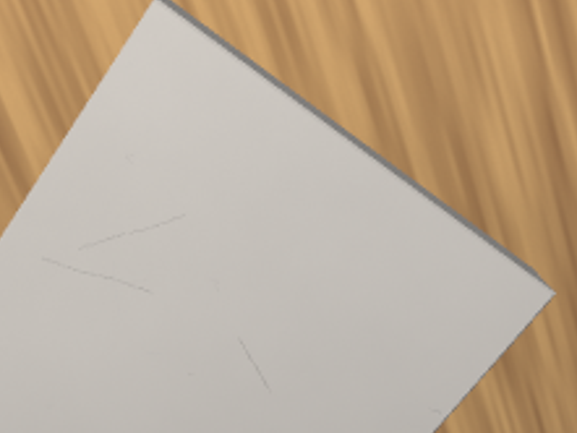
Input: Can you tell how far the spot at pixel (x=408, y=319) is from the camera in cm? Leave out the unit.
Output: 23.5
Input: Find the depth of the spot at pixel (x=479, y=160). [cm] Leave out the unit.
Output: 25.1
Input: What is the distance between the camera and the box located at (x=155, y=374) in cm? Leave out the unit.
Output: 23.7
